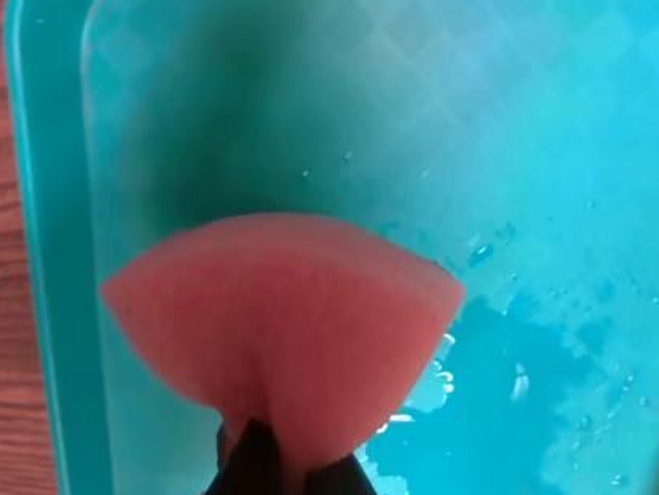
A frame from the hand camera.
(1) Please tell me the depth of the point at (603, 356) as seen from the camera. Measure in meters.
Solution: Roughly 0.183 meters.
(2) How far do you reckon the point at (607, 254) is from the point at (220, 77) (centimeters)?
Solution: Roughly 13.3 centimeters.
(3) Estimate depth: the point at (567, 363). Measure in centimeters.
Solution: Roughly 18.4 centimeters.
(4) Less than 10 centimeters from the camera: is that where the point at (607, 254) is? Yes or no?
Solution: No.
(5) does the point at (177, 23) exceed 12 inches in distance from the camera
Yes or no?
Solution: No.
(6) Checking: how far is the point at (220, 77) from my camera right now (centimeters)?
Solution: Roughly 14.9 centimeters.
